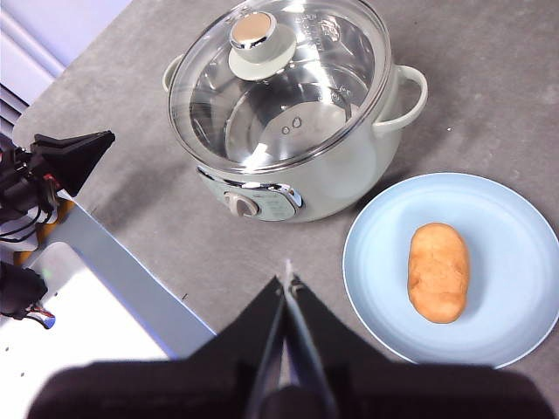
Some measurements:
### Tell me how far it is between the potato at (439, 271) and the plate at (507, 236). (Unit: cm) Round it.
10 centimetres.

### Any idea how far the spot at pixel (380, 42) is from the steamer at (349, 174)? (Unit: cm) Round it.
13 centimetres.

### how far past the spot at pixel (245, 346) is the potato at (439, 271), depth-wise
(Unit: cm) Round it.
27 centimetres.

